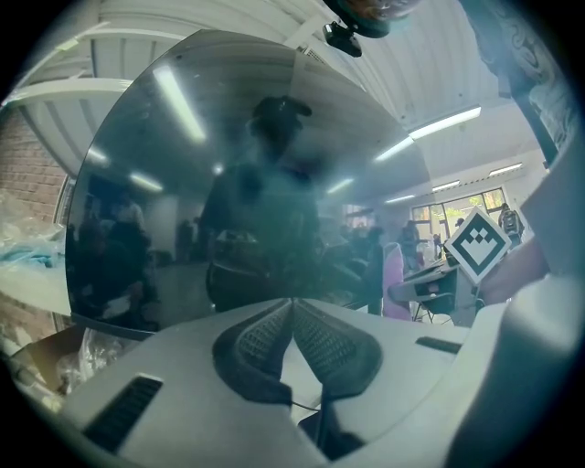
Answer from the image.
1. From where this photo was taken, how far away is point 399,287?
about 0.174 metres
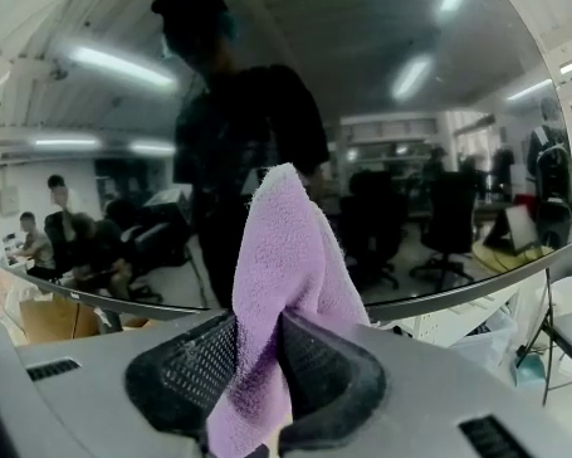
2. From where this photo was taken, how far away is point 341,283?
about 0.111 metres
